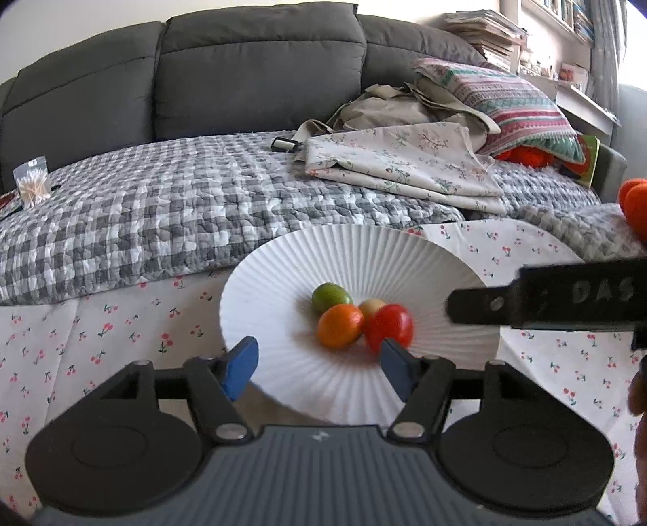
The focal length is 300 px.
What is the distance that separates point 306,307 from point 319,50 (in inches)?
29.73

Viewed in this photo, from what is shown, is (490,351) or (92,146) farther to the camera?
(92,146)

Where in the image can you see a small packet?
(32, 182)

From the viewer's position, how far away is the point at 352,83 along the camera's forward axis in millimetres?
713

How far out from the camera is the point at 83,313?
0.803 ft

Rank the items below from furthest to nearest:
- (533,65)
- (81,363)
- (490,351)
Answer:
1. (533,65)
2. (81,363)
3. (490,351)

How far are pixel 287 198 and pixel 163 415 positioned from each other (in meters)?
0.31

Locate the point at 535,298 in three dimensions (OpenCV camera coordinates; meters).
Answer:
(0.069, 0.009, 0.078)

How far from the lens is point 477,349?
0.19 m

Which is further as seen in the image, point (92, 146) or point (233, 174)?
point (92, 146)

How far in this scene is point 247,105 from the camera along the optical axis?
66.6 cm

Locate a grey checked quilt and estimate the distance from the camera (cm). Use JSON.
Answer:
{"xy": [162, 211], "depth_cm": 30.1}

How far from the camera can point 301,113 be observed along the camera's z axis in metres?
0.70

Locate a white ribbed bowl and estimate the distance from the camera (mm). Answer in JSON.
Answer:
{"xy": [283, 283], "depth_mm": 260}

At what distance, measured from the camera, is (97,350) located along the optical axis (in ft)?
0.70

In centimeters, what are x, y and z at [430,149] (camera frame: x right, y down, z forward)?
(20.1, -22.1, 48.4)

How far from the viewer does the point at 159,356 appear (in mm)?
215

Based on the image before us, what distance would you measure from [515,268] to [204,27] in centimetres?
93.3

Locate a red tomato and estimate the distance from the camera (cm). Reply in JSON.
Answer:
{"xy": [390, 329], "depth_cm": 20.6}

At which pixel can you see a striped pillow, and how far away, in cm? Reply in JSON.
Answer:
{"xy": [510, 105], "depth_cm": 48.0}

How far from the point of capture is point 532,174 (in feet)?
1.64

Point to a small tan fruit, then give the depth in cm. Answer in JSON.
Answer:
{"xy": [373, 306], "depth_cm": 22.9}

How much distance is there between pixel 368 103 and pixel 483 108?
0.27 metres
